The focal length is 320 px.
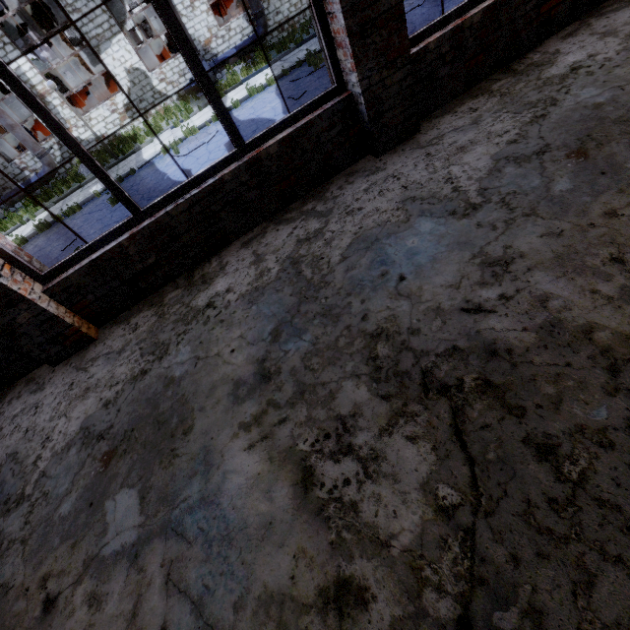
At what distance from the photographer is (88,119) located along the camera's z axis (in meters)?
17.1

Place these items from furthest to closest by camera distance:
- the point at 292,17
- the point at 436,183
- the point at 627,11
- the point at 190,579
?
the point at 292,17 → the point at 627,11 → the point at 436,183 → the point at 190,579

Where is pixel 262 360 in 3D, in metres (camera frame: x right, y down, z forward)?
(-0.42, 0.37, 2.51)

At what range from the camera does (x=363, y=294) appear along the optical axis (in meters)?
2.52

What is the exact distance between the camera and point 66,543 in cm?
220

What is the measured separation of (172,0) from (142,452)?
22.1 meters

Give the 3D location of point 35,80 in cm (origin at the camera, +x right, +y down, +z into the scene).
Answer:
(-1372, -1154, 1548)

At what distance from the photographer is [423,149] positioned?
344 cm

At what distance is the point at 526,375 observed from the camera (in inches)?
67.8

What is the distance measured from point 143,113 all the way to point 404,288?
2174 centimetres

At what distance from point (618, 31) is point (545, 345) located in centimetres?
404

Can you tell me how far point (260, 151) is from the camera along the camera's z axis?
3.32 meters

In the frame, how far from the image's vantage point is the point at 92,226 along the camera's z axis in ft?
34.6

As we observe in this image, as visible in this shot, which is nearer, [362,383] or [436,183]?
[362,383]

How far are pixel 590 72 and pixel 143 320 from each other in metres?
5.29

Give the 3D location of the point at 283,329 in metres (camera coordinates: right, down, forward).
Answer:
(-0.26, 0.12, 2.63)

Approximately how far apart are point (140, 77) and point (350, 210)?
803 inches

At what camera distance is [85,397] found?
3.12 m

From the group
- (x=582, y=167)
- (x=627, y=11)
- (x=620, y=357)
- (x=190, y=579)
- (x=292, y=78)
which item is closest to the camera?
(x=620, y=357)

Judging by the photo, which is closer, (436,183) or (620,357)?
(620,357)

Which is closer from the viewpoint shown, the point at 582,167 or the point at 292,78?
the point at 582,167

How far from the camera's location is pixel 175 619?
167 cm

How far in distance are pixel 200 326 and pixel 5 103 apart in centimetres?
8960
